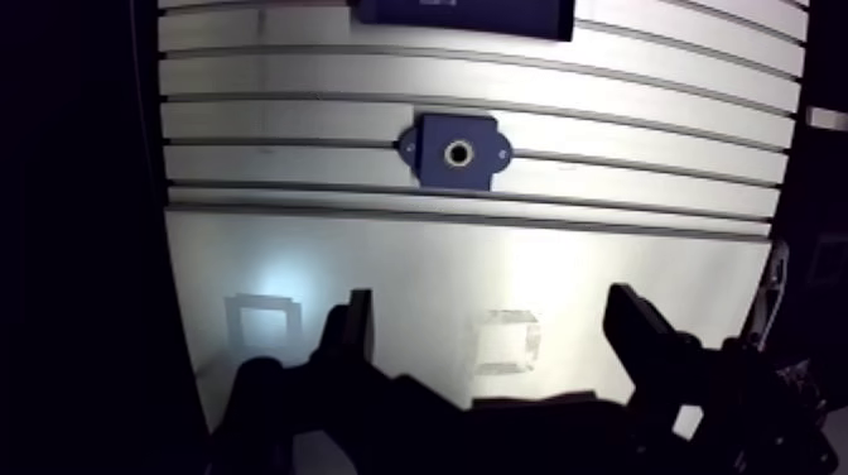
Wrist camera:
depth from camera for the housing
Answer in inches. 18.8 in
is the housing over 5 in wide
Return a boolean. false
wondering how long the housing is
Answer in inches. 4.9 in
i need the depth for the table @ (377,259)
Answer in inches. 21.5 in
